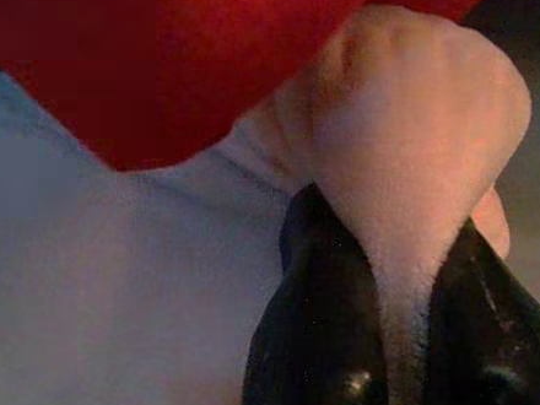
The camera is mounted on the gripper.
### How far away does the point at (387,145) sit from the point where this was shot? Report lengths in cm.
Approximately 6.6cm

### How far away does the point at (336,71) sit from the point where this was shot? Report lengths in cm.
Approximately 7.4cm

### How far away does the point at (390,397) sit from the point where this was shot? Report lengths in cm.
Approximately 6.5cm

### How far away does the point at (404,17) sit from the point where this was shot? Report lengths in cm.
Approximately 7.9cm

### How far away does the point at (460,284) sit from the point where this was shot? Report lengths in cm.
Approximately 5.9cm

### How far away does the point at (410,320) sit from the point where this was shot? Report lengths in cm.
Approximately 6.3cm

